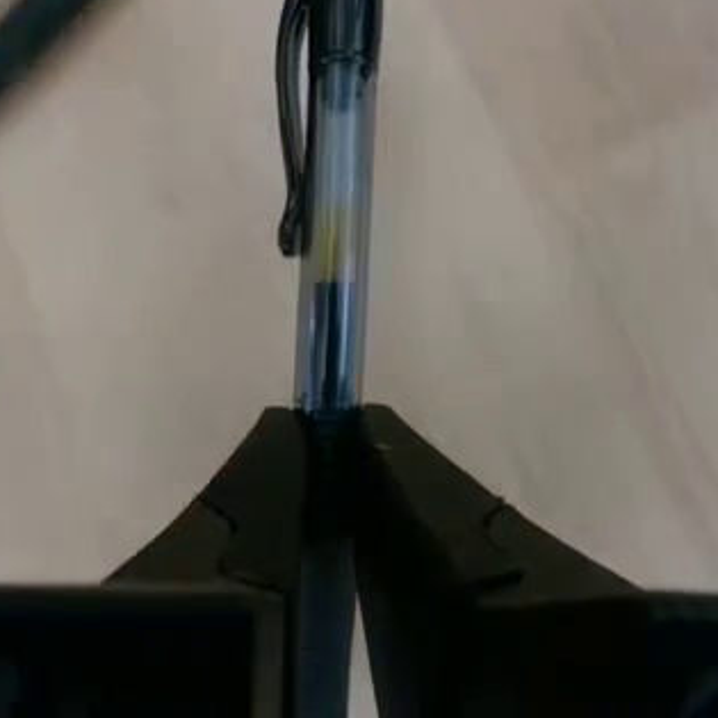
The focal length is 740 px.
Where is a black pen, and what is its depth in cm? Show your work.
Pixel: (51, 5)
Opposite edges: (10, 7), (52, 46)
Size in pixels = √((52 - 10)² + (46 - 7)²) = 57 px
True size ≈ 1.2 cm
Depth = focal length · true size / size in pixels = 740 · 1.2 / 57 = 15.6 cm
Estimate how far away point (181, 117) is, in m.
0.15
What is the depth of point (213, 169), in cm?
14.3
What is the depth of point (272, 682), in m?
0.04
